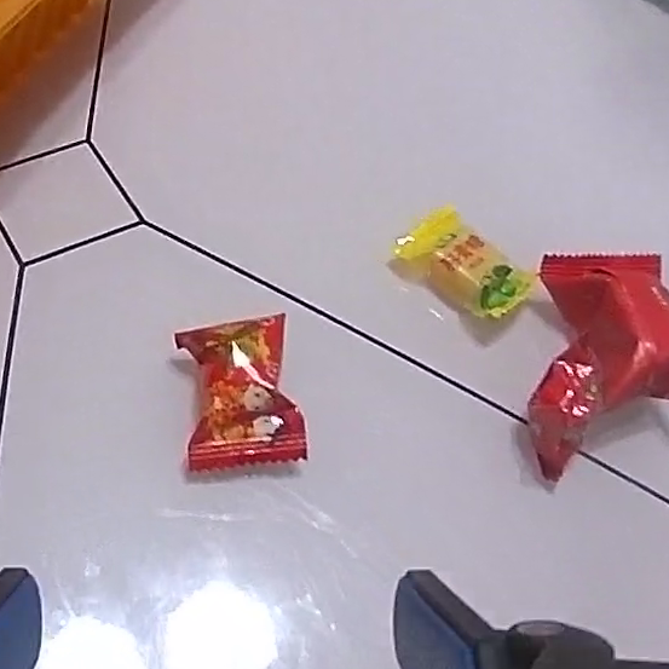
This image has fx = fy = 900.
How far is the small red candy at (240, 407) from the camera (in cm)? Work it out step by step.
Actual span ≈ 4.2 cm
Opposite edges: (230, 321), (248, 467)
Span in pixels = √((248 − 230)² + (467 − 321)²) = 147 px
Distance = focal length × actual span / span in pixels = 900 × 4.2 / 147 = 25.7 cm
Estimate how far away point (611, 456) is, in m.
0.276
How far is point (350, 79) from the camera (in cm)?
36.3
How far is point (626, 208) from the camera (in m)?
0.343
